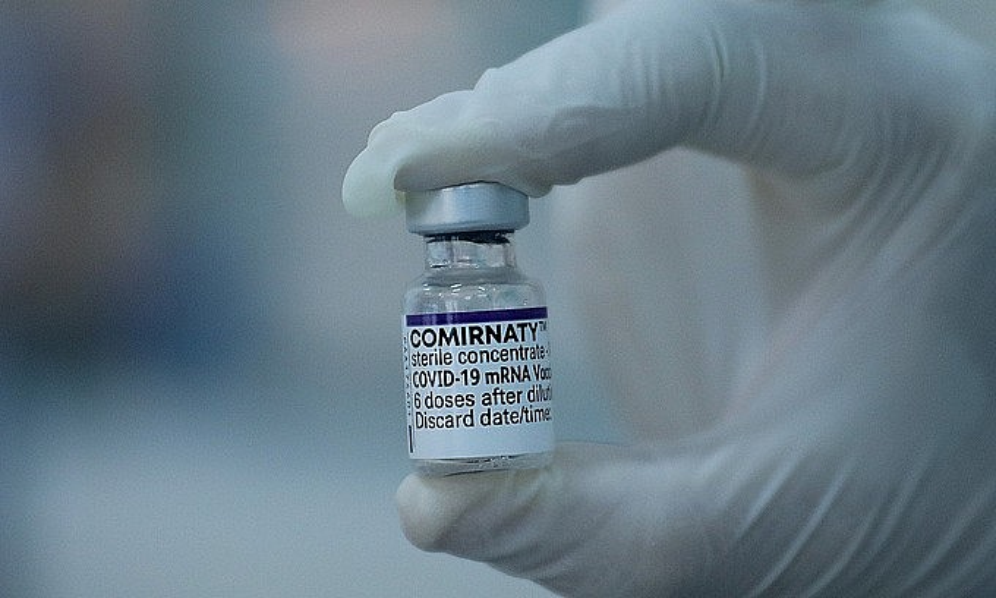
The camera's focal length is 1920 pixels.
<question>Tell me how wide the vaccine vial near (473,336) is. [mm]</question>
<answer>16 mm</answer>
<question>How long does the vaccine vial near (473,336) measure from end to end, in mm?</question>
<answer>31 mm</answer>
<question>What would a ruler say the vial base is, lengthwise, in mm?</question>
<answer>16 mm</answer>
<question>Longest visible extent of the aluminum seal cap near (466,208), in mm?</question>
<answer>14 mm</answer>
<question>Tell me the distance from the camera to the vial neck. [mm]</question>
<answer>224 mm</answer>
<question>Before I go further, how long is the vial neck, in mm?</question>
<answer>10 mm</answer>
